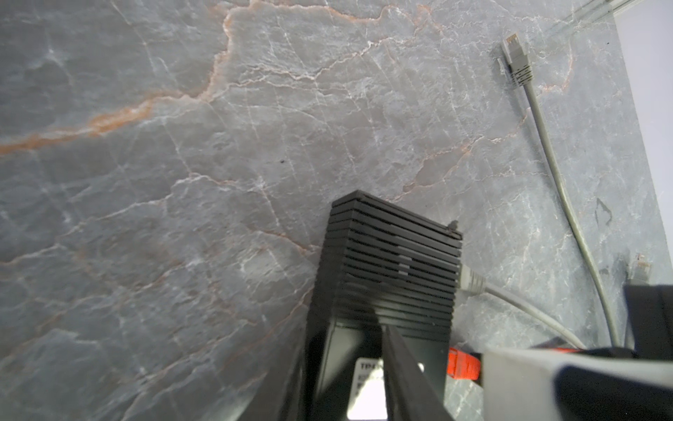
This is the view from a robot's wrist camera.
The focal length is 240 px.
Give the straight-line distance between the loose grey plug at (517, 58) and the tool tip. (in inches) The gap is 10.4 inches.
Along the tool's pointing axis, how far past the tip is the red plug at (462, 362) (inches)? Looks like 0.8 inches.
What's the camera depth reading for the switch (inches)? Somewhere near 4.1 inches.
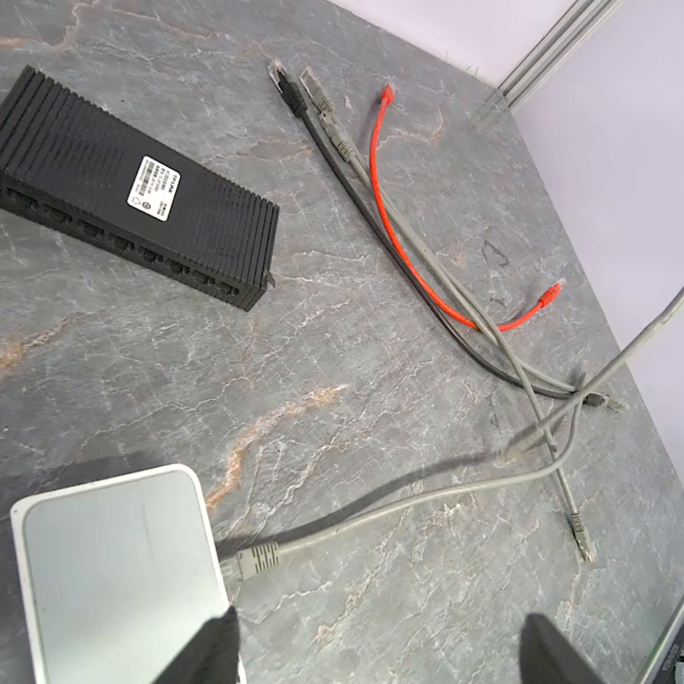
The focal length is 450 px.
Give the straight-line distance between the white switch at (120, 582) and the tool tip. (in inches) The gap is 5.2 inches.
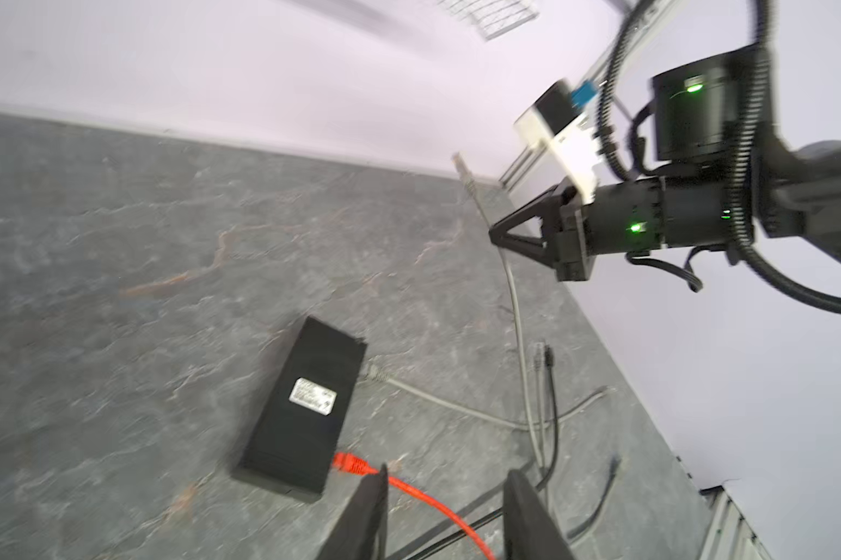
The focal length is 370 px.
Give the straight-line distance between the switch and the tool tip. (in inches) The gap is 10.0 inches.
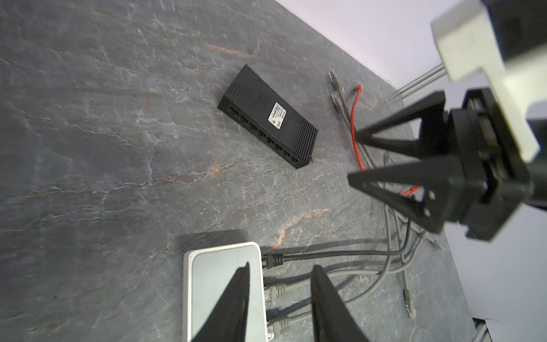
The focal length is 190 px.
Give the straight-line distance between the black switch at (268, 117) and the tool tip. (in inches) The gap is 7.8 inches.
